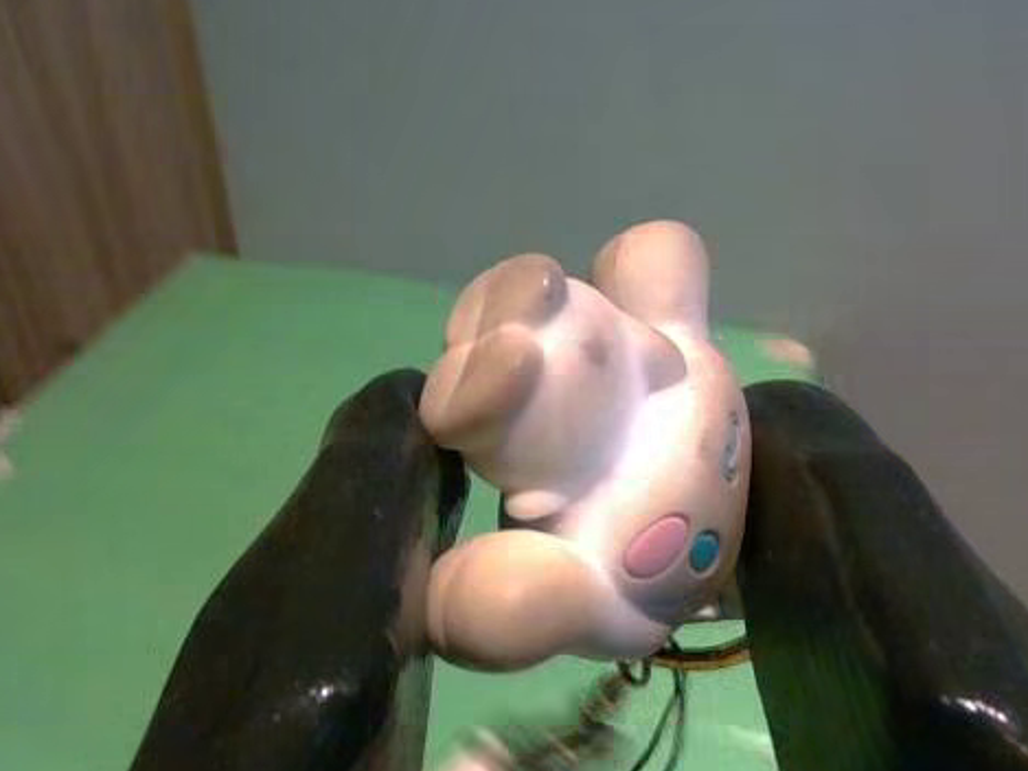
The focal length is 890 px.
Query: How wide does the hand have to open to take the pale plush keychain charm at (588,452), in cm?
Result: I'd say 2.7 cm.
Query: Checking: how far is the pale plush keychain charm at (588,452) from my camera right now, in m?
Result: 0.076 m, roughly.
